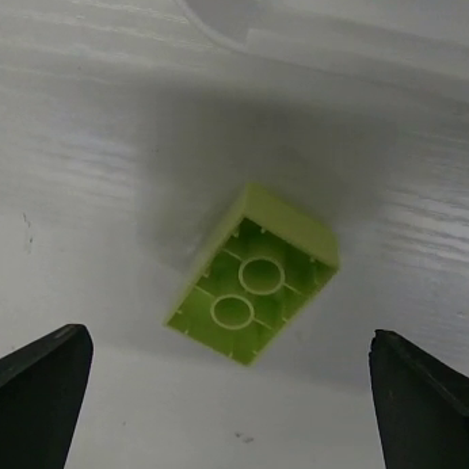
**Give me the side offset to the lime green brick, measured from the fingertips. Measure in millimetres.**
13 mm to the right.

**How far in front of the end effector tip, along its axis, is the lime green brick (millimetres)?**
17 mm.

